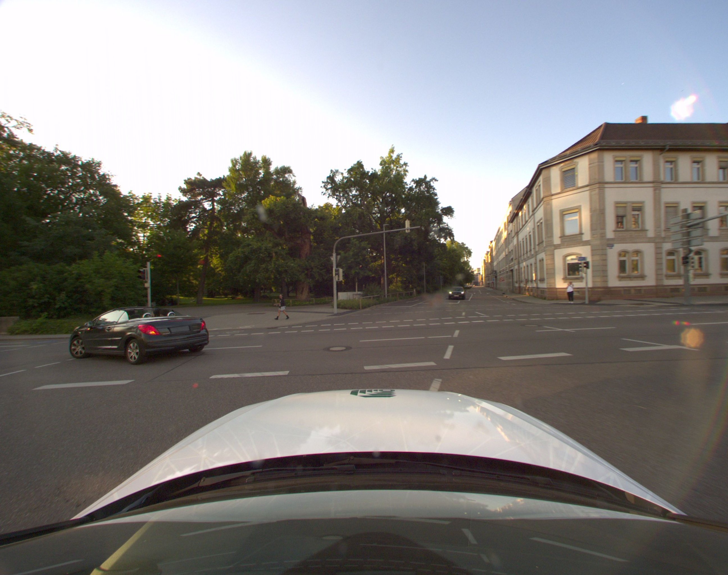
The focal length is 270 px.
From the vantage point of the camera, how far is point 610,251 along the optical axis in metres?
21.7

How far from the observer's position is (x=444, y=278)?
6750 cm

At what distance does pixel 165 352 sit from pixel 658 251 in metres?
32.2

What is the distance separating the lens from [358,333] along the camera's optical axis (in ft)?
34.0

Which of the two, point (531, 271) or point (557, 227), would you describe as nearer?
point (557, 227)

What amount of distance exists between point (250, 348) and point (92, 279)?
14.6 metres

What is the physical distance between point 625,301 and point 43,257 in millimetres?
40929

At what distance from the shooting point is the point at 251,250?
26027 mm

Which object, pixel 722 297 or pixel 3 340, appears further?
pixel 722 297

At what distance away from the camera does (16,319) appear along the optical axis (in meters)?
13.4

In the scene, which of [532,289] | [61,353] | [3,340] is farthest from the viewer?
[532,289]

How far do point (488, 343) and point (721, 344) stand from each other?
16.7 ft

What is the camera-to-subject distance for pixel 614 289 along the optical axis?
71.0ft

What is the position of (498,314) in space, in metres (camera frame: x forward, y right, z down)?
(14.95, 7.12, 1.56)

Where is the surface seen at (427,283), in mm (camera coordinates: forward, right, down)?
(61744, 13150, -457)

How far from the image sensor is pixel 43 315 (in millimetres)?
14288

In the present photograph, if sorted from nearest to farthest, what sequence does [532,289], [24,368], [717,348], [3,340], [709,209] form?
[717,348] < [24,368] < [3,340] < [709,209] < [532,289]

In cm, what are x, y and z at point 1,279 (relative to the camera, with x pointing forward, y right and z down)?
(1443, -1945, -32)

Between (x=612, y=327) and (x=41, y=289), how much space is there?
2567 centimetres

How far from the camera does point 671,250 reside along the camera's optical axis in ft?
73.6

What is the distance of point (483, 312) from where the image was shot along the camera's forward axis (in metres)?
16.2

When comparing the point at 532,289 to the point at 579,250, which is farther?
the point at 532,289

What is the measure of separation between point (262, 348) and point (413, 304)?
63.2 feet
